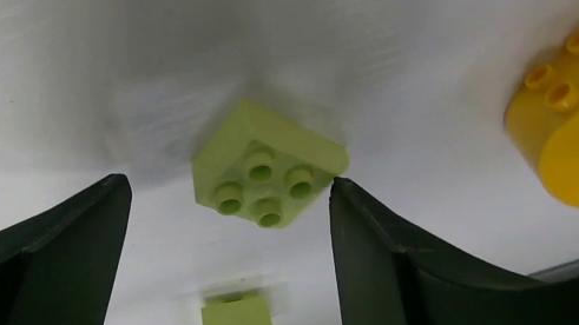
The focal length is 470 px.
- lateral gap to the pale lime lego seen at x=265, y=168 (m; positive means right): 0.014
